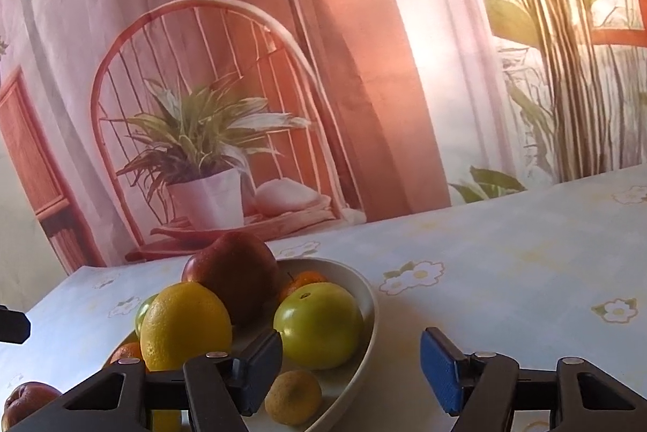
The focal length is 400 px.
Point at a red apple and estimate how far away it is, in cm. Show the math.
Location: (236, 268)
Endpoints: (206, 247), (268, 299)
Span in pixels = √((268 - 206)² + (299 - 247)²) = 81 px
Physical span ≈ 5.4 cm
Distance = focal length · physical span / span in pixels = 400 · 5.4 / 81 = 26.7 cm
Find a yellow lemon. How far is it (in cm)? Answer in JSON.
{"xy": [185, 323], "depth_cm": 19.9}
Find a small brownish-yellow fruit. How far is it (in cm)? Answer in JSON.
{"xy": [292, 401], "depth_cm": 16.9}
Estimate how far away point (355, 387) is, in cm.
16.5
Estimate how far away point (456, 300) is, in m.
0.233
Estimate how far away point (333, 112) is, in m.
0.452
